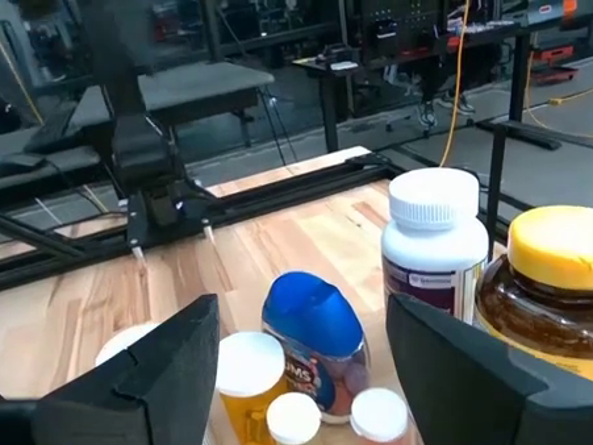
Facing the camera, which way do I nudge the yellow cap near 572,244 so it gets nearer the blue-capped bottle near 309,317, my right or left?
right
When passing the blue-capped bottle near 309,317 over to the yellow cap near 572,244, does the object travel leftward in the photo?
no
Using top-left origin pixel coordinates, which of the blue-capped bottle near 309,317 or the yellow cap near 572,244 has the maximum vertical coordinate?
the blue-capped bottle
